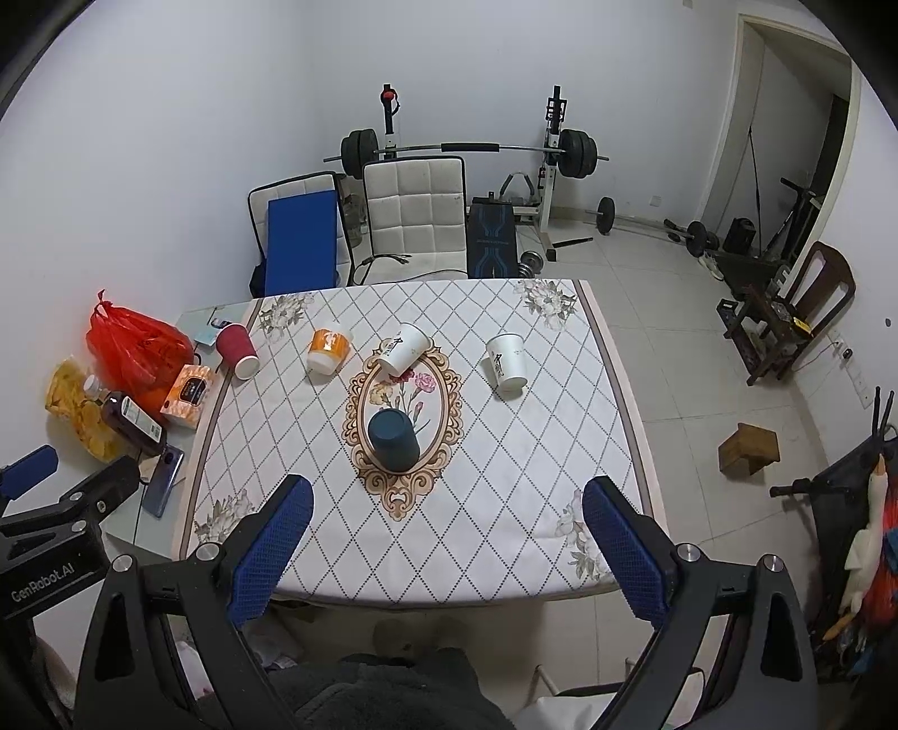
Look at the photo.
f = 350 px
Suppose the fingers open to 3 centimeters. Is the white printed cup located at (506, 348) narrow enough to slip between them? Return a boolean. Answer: False
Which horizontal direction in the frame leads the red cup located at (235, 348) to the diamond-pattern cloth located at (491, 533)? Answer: right
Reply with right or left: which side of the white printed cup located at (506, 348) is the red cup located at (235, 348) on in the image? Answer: left
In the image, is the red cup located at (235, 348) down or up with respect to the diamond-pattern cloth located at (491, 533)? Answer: up
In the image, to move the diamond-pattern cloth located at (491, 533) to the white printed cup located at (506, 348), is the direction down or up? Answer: up
